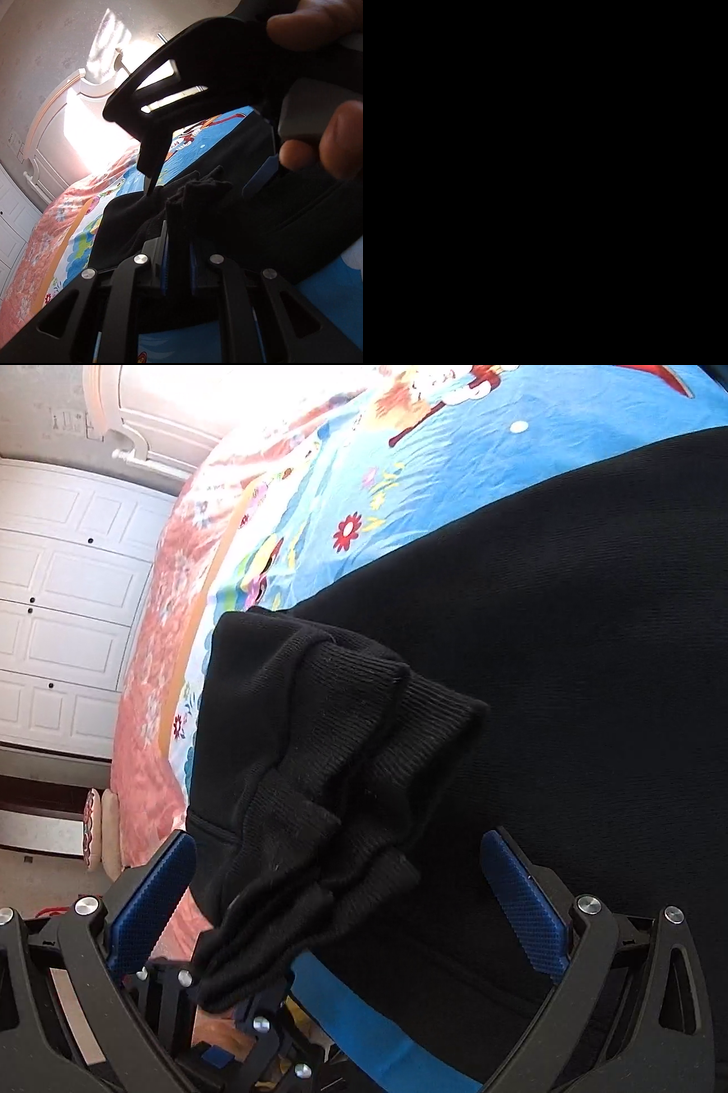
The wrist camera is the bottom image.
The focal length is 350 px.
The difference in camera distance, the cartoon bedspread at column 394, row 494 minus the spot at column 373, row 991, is 7.6 cm.
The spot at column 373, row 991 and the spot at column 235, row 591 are 47.5 cm apart.
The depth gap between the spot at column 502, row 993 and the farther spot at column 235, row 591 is 33.9 cm.
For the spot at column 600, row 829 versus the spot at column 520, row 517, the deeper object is the spot at column 520, row 517.
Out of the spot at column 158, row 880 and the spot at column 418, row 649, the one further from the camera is the spot at column 418, row 649.
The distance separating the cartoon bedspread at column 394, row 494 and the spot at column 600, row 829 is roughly 24.1 cm.
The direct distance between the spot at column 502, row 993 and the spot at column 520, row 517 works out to 18.6 cm.
